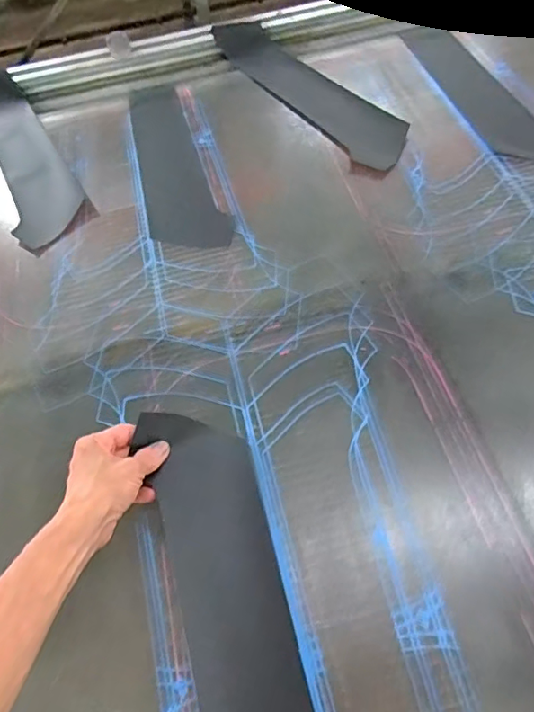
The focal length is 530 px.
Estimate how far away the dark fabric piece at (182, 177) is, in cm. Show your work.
Edges: (166, 88), (194, 247)
Physical span ≈ 25.3 cm
Span in the image = √((194 - 166)² + (247 - 88)²) = 161 px
Distance from the camera = focal length × physical span / span in the image = 530 × 25.3 / 161 = 83.3 cm
